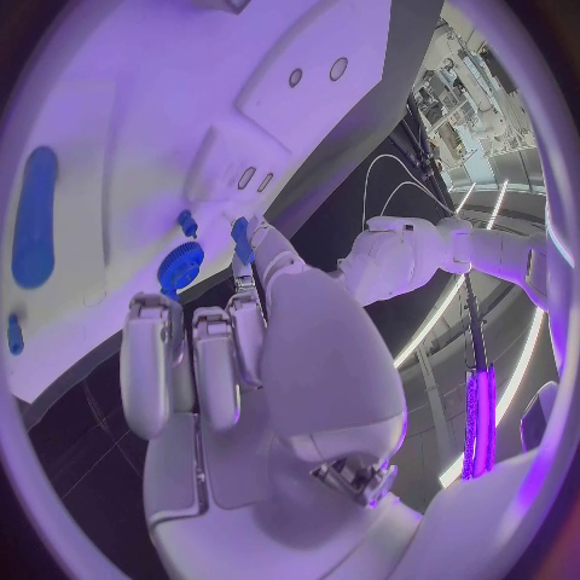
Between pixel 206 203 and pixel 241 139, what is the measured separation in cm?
6.3

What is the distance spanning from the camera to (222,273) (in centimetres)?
37.5

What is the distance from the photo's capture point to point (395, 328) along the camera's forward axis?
103.5 cm

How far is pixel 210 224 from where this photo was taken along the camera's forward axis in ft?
0.585

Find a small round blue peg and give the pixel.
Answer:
(187, 222)

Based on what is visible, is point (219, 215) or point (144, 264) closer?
point (144, 264)

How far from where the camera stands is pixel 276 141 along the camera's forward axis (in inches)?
5.34

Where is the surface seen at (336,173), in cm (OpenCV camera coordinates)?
(14.5, -25.8, 39.6)

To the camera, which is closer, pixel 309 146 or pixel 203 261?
pixel 309 146

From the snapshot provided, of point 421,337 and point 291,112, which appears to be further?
point 421,337

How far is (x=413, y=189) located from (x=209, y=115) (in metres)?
0.762

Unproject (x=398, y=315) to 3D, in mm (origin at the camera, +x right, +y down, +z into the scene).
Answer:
(832, 154, 1017)

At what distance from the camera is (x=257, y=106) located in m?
0.086

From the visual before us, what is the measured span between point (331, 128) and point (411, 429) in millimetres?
3163

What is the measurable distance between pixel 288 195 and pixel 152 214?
0.806 ft

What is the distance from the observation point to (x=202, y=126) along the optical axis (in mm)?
76

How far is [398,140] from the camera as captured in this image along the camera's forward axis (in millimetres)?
434

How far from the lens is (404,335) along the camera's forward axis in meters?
1.044
